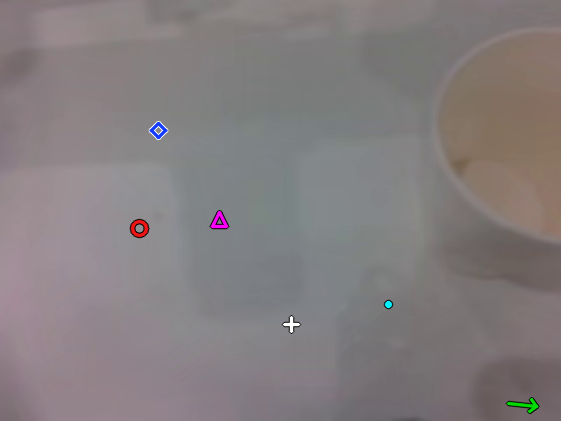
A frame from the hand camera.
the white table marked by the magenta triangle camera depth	25 cm
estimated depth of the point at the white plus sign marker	24 cm
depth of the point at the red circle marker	25 cm
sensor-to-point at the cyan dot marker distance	24 cm
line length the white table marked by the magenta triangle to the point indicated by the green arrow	16 cm
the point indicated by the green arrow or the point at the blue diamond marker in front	The point indicated by the green arrow
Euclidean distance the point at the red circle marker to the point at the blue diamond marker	5 cm
